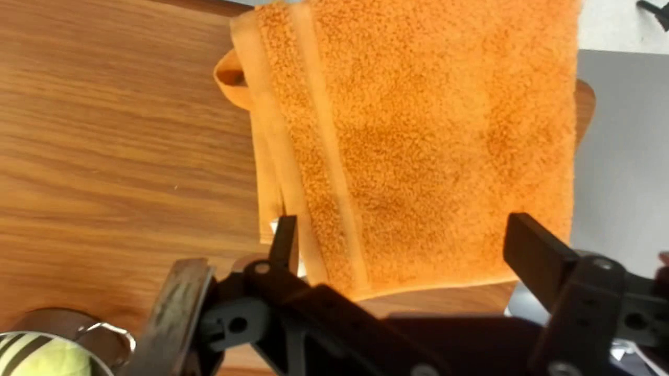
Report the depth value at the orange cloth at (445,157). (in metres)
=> 0.19
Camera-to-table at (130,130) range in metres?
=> 0.22
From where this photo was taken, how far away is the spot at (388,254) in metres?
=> 0.20
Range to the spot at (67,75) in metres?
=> 0.21
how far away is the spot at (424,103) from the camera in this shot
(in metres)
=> 0.18
